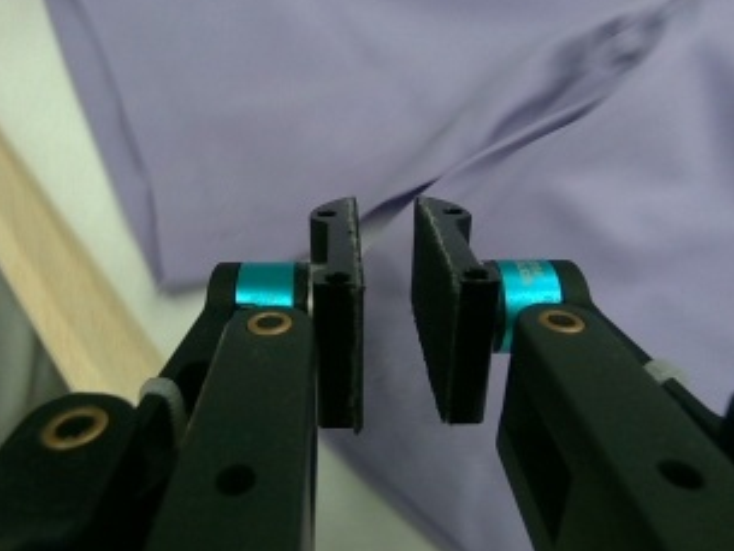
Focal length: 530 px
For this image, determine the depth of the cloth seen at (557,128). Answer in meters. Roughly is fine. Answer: 0.17m.
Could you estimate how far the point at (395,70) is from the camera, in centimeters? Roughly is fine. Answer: Around 18cm.
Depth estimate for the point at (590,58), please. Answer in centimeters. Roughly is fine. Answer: About 17cm from the camera.
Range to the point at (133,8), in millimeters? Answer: About 193mm from the camera.
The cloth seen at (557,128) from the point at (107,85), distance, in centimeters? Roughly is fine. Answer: About 15cm, straight-line.
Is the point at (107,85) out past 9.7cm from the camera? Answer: Yes
